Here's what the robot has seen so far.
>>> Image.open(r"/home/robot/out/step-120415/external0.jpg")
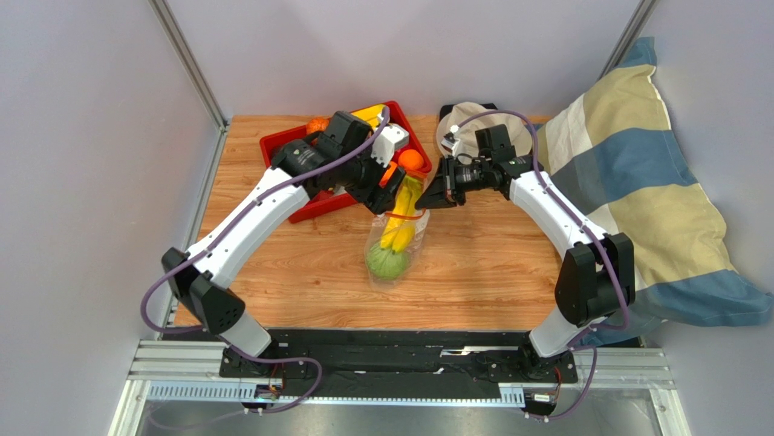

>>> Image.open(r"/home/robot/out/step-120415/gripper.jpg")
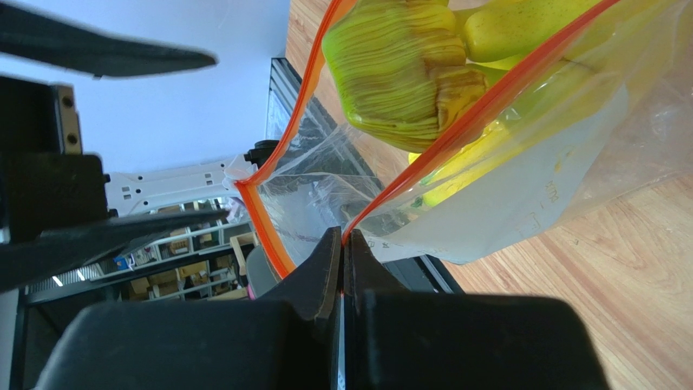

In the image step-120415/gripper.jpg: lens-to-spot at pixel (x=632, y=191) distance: 23.5 centimeters.
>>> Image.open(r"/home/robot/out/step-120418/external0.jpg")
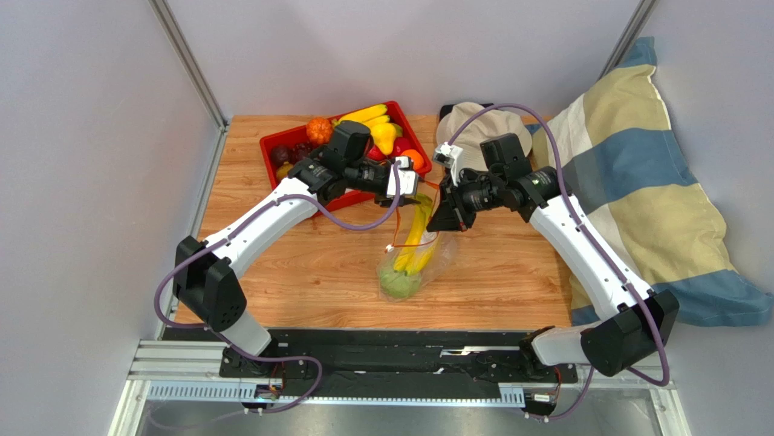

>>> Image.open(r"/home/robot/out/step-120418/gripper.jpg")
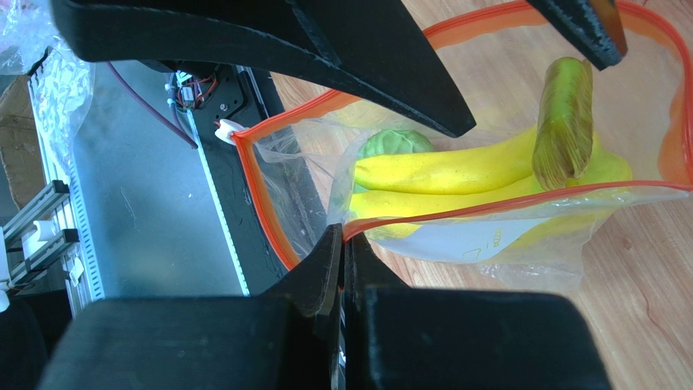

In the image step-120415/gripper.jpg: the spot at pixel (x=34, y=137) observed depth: 17.3 centimeters.
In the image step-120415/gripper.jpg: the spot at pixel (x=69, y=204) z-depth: 17.6 centimeters.
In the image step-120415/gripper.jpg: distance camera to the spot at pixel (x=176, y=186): 48.6 centimeters.
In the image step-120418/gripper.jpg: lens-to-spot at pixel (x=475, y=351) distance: 3.1 centimeters.
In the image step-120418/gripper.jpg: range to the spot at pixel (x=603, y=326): 30.2 centimeters.
